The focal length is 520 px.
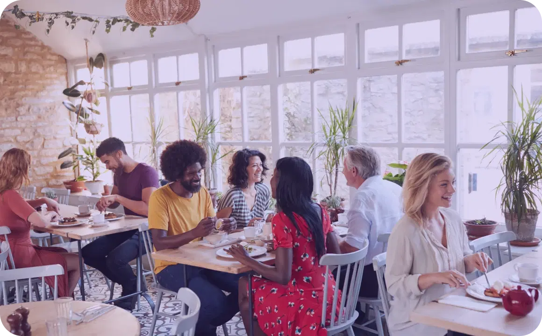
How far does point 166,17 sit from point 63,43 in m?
3.94

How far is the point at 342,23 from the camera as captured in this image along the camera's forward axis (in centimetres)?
450

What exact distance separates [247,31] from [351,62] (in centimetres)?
125

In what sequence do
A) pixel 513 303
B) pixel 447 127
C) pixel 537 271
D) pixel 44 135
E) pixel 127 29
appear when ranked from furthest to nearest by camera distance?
pixel 44 135 → pixel 127 29 → pixel 447 127 → pixel 537 271 → pixel 513 303

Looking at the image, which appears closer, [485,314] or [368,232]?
[485,314]

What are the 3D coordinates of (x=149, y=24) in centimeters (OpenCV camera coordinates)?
(-86, -102, 370)

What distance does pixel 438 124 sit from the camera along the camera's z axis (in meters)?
4.11

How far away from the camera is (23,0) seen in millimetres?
6145

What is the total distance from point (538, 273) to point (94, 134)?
18.9ft

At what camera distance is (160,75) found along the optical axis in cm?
624

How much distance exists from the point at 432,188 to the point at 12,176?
2.99 m

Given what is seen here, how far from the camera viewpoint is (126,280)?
14.0 ft

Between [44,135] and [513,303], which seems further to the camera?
[44,135]

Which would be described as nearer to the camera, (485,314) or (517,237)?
(485,314)

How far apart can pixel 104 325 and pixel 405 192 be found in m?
1.42

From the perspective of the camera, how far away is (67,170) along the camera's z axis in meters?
7.44

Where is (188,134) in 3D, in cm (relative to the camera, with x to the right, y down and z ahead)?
(-95, -39, 605)

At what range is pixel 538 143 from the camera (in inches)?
134

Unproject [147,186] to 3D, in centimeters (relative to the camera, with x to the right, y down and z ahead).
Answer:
(-102, 16, 432)

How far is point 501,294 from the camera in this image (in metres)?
1.98

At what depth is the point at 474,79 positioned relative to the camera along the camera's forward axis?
391 centimetres

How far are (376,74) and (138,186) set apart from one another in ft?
7.22

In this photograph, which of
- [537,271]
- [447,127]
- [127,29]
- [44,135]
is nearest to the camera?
[537,271]
